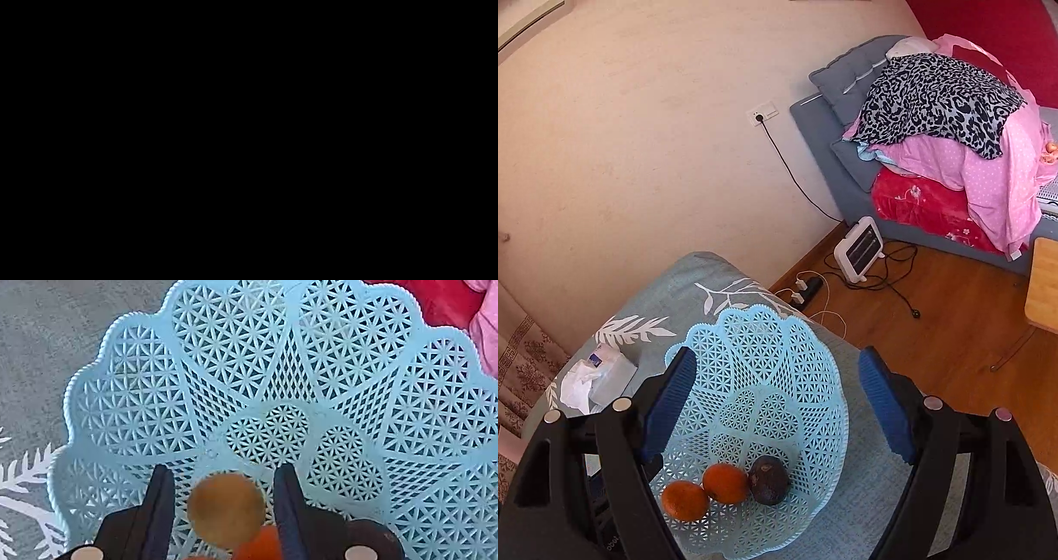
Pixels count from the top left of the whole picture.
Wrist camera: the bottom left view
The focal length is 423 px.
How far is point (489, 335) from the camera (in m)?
1.003
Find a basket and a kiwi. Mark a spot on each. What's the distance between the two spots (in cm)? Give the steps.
Basket: at (365, 357), depth ≈ 23.5 cm
Kiwi: at (226, 511), depth ≈ 16.3 cm
Gap in the image plane ≈ 10.3 cm
Depth gap = 23.5 - 16.3 = 7.2 cm
Distance = √(gap in the image plane² + depth gap²) = √(10.3² + 7.2²) = 12.6 cm
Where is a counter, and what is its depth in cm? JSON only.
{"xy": [9, 398], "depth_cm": 23.0}
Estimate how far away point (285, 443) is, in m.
0.222
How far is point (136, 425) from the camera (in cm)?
20.5
